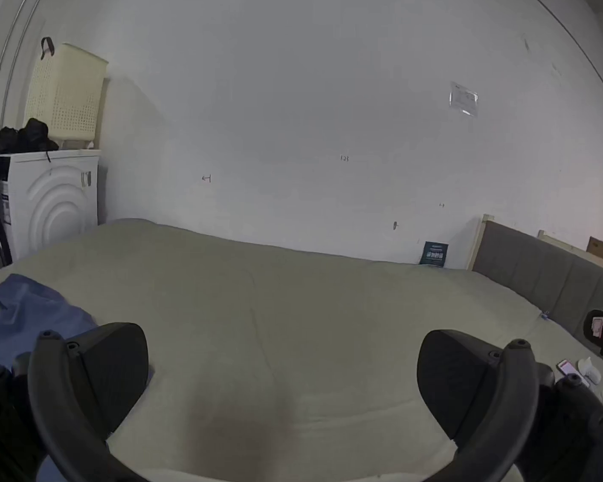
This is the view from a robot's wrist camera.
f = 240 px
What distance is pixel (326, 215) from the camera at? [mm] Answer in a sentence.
Pixel (326, 215) sits about 1173 millimetres away.
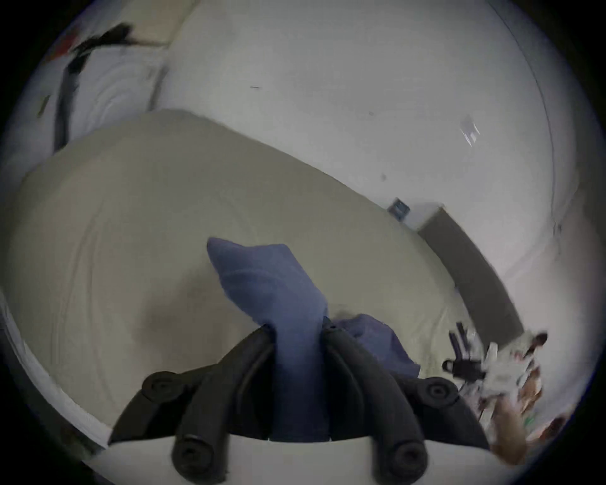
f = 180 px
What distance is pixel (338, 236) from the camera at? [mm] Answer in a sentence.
Pixel (338, 236) sits about 536 millimetres away.
